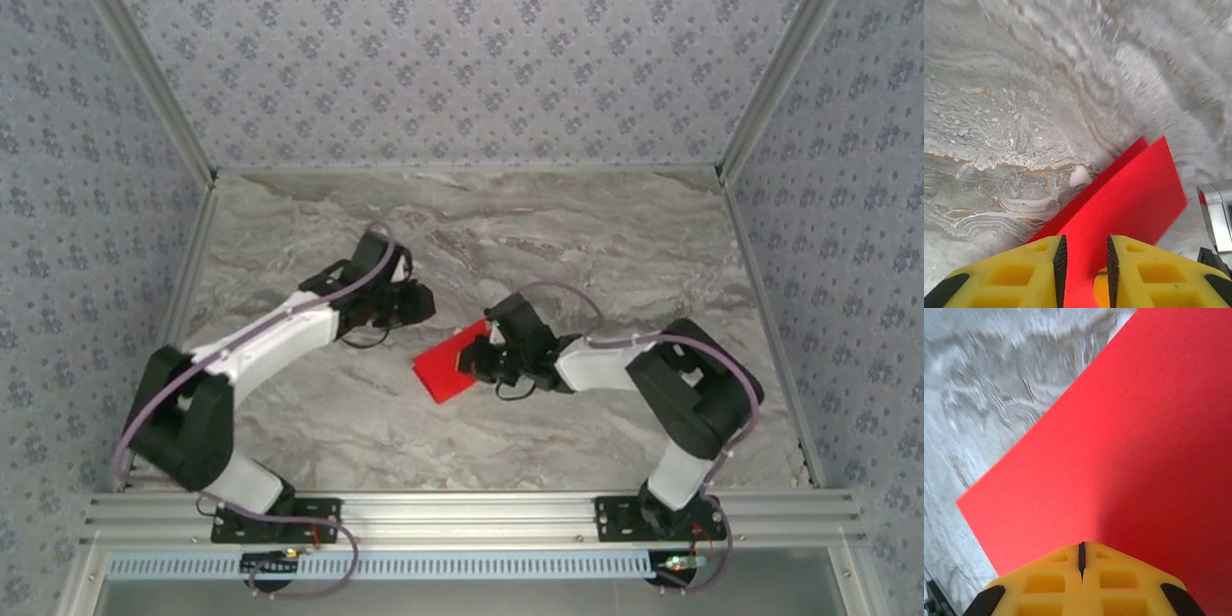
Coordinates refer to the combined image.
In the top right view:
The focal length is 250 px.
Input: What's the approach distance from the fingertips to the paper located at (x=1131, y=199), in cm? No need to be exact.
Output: 12
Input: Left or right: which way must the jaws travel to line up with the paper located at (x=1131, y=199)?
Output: right
